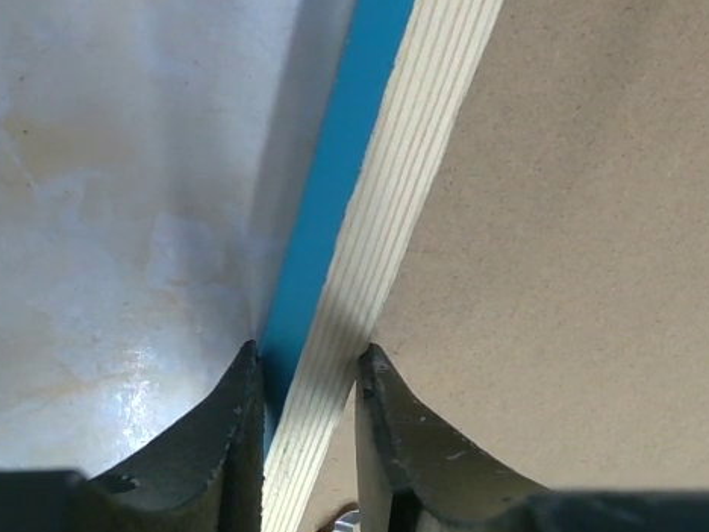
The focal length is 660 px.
Input: i need the depth for the surface at (168, 79)
(in m) Answer in JSON.
Output: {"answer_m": 0.110}
Input: Check which of the surface at (176, 414) and the surface at (246, 131) is farther from the camera. Answer in JSON.
Output: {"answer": "surface at (176, 414)"}
Input: What's the range from the camera to the surface at (629, 376)? (in m) Answer in JSON.
Output: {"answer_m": 0.204}
Input: distance the surface at (176, 414) and the surface at (37, 399)
(in m) Answer in JSON.
Output: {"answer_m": 0.032}
Input: Which sits closer to the camera, the surface at (37, 399) or the surface at (627, 279), in this frame? Answer in JSON.
Output: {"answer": "surface at (37, 399)"}
Input: Where along the depth axis is the surface at (165, 267), counting from the camera? (in m) Answer in JSON.
Output: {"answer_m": 0.131}
Input: Length of the straight line joining the surface at (165, 267) and the surface at (629, 376)? (in m) Answer in JSON.
Output: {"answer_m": 0.146}
Input: How far does the surface at (627, 279) sit from the surface at (246, 131)? (in m) Answer in JSON.
Output: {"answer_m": 0.111}
